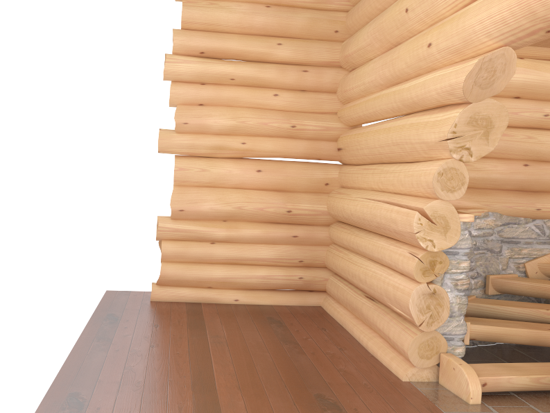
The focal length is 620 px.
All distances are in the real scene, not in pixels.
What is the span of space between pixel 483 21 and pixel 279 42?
412cm

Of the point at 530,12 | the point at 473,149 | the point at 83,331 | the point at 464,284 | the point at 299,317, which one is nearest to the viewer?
the point at 530,12

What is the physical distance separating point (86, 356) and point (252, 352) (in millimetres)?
1585

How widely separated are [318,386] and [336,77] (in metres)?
4.46

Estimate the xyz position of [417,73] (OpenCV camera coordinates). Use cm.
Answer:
(134, -125, 580)

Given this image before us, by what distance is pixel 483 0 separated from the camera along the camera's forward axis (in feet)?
14.7

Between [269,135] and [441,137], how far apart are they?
346cm

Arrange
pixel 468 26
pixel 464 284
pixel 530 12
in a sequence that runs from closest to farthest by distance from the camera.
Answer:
1. pixel 530 12
2. pixel 468 26
3. pixel 464 284

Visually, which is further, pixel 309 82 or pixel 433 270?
pixel 309 82

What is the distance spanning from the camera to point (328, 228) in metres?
8.53

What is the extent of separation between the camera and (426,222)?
543cm

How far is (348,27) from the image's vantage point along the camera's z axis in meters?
8.23

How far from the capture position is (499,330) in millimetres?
5796

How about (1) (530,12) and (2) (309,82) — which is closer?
(1) (530,12)

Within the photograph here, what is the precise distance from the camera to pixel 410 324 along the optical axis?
19.1ft

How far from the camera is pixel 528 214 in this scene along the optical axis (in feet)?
22.9

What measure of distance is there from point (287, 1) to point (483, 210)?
12.3 ft

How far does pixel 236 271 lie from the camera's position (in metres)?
8.34

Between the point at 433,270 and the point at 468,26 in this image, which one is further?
the point at 433,270

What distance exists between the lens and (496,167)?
269 inches

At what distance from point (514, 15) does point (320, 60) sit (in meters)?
4.43

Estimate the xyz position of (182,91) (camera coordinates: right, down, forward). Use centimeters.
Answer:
(-122, -152, 806)

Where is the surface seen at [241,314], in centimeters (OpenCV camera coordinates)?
(-43, 135, 774)
